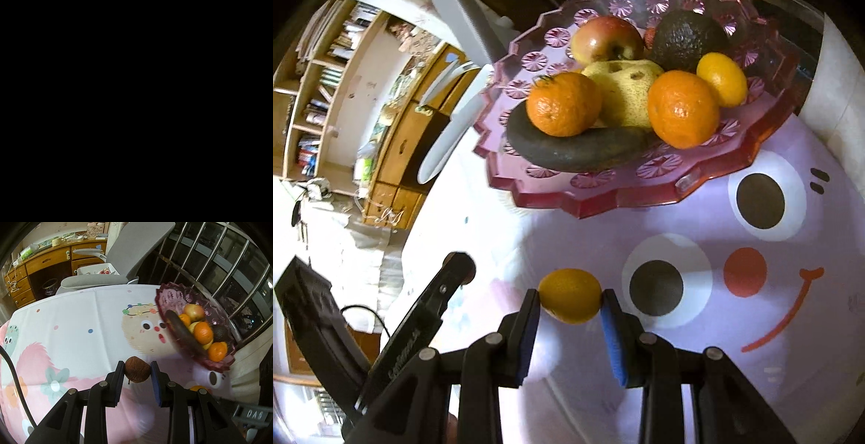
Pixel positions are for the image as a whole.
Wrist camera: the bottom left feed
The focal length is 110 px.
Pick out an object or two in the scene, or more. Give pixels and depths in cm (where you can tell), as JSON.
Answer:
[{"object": "pink glass fruit bowl", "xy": [163, 297]}, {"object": "small brown wrinkled fruit", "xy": [137, 371], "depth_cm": 11.1}, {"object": "wooden cabinet", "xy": [41, 273]}, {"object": "grey chair", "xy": [122, 256], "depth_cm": 44.3}, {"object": "cartoon-print tablecloth", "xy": [71, 324], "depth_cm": 20.6}]

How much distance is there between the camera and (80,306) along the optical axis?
0.237 m

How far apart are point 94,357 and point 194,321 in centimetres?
25.6

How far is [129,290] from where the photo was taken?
1.029ft

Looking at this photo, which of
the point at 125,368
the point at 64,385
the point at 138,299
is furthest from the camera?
the point at 138,299

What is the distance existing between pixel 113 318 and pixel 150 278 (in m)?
0.655

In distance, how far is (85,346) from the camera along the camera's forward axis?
0.190 m

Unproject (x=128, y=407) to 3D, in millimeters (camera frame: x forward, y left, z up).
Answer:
(152, 13, -119)

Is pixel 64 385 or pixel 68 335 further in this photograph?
pixel 68 335

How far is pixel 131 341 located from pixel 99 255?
0.780 meters

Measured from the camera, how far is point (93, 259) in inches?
28.09

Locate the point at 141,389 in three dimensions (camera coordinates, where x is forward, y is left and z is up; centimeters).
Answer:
(17.4, -1.1, -9.3)

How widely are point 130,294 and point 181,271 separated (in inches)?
14.58

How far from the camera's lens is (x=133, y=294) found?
304 mm

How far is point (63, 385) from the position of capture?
0.464 ft

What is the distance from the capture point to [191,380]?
202 millimetres

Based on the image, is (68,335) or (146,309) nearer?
(68,335)

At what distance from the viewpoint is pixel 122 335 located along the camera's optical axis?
0.733 ft
